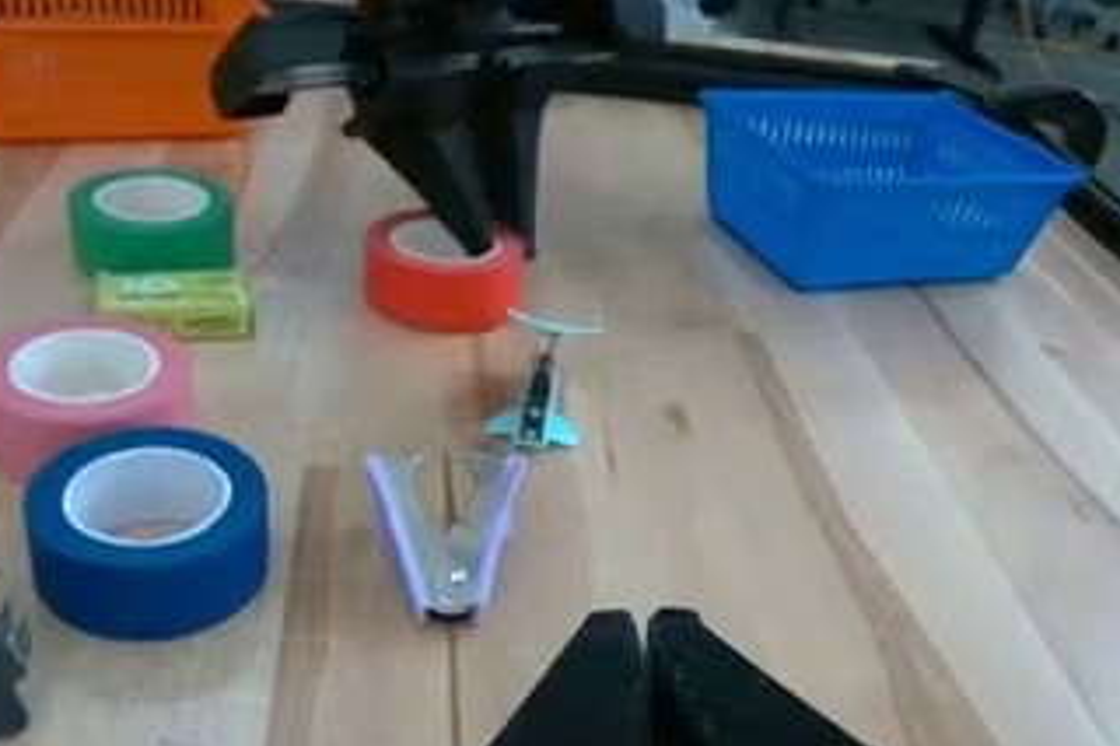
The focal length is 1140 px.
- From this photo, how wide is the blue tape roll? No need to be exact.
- 6 cm
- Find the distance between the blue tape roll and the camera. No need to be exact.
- 30 cm
